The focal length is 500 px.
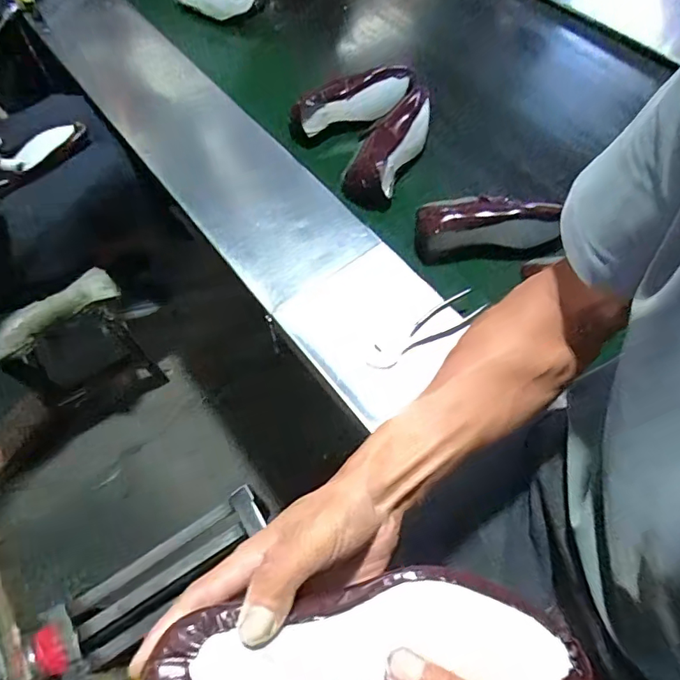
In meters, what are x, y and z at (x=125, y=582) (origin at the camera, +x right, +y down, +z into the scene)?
(-0.436, 0.494, 1.024)

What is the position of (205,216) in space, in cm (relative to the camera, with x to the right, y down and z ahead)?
(-23.0, -21.2, 86.3)

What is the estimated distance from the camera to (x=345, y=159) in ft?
3.45

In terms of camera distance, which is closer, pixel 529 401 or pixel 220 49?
pixel 529 401

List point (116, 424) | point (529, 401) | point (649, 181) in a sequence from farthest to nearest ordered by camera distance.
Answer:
1. point (116, 424)
2. point (529, 401)
3. point (649, 181)

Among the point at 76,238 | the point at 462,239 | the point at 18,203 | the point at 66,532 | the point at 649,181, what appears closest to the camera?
the point at 649,181

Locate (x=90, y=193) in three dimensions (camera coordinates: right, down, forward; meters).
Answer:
(-0.547, -0.322, 1.105)

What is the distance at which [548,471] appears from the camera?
463mm

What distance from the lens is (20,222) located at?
1034 mm

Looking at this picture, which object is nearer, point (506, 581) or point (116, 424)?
point (506, 581)

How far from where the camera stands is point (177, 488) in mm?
1399

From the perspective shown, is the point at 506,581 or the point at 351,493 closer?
the point at 351,493

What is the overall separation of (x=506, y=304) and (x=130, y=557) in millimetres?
1293

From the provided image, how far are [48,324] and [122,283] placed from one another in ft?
1.02

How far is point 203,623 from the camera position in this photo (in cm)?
27.5

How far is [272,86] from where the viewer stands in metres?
1.59

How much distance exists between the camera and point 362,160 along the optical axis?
90.3 centimetres

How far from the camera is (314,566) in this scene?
0.29 m

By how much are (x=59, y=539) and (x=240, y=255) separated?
963 millimetres

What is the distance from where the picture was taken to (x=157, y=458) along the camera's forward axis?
141.0cm

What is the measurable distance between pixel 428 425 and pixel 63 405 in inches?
50.60

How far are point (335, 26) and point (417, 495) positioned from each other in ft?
5.29

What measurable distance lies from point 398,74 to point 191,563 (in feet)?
3.53
